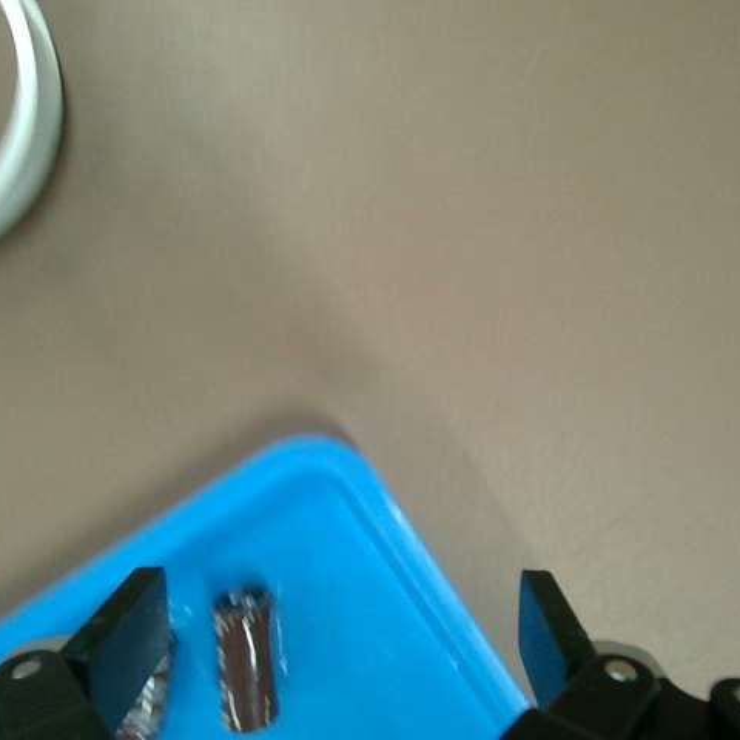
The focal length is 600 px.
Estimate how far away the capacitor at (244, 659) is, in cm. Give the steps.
Real size ~ 2.4 cm
Opposite edges: (219, 662), (272, 657)
Size in pixels = sqrt((272 - 219)**2 + (662 - 657)**2) = 53 px
Distance = focal length * real size / size in pixels = 600 * 2.4 / 53 = 27.2 cm
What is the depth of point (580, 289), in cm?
30.1
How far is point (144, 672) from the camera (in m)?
0.137
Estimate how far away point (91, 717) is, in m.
0.087
